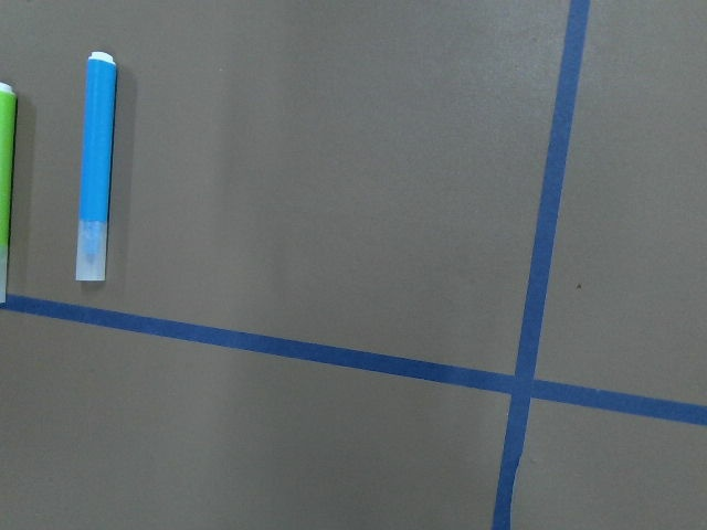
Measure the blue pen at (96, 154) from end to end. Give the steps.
True size ≈ 13.4 cm
Opposite edges: (90, 279), (102, 52)
Size in the image = √((102 - 90)² + (279 - 52)²) = 227 px
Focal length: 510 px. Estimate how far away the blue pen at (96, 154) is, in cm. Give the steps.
Distance from the camera = focal length × true size / size in the image = 510 × 13.4 / 227 = 30.1 cm
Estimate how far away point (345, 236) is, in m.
0.286
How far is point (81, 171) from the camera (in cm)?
30.9
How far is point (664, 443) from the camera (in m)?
0.262
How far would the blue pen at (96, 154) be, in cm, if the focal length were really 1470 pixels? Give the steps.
Distance from the camera = focal length × true size / size in the image = 1470 × 13.4 / 227 = 86.8 cm
